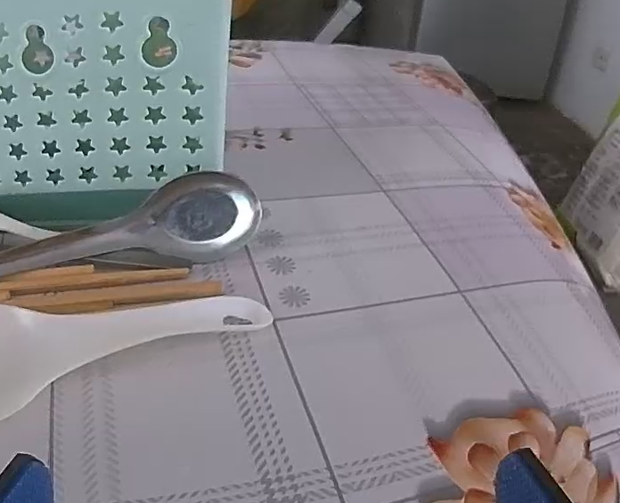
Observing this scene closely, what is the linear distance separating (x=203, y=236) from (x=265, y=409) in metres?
0.10

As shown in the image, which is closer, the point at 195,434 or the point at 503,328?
the point at 195,434

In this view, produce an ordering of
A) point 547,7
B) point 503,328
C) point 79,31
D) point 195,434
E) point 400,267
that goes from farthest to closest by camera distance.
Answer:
point 547,7, point 400,267, point 503,328, point 79,31, point 195,434

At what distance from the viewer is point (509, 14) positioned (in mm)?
1684

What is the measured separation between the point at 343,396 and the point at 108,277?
12.6 cm

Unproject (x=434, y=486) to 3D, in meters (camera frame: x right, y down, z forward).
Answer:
(0.047, 0.086, 0.187)

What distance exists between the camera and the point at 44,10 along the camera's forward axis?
21.3 centimetres

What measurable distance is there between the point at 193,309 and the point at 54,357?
66 millimetres

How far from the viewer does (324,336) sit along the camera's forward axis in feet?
0.80

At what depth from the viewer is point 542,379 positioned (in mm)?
236

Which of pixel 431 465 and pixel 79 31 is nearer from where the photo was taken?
pixel 431 465

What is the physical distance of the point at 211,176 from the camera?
263 mm

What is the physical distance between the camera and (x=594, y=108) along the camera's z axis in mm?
1723

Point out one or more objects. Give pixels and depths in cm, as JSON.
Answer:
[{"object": "larger white rice spoon", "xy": [14, 358], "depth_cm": 20.7}, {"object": "table", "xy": [353, 278], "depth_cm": 27.7}, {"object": "mint-green utensil holder", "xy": [63, 100], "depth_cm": 24.3}, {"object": "metal ladle", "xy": [121, 238], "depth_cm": 26.2}]

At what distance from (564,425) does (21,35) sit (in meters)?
0.30

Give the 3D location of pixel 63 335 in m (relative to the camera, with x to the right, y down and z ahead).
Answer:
(-0.107, 0.035, 0.220)

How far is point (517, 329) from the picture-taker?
0.26 meters

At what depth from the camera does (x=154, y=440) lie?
0.618 feet
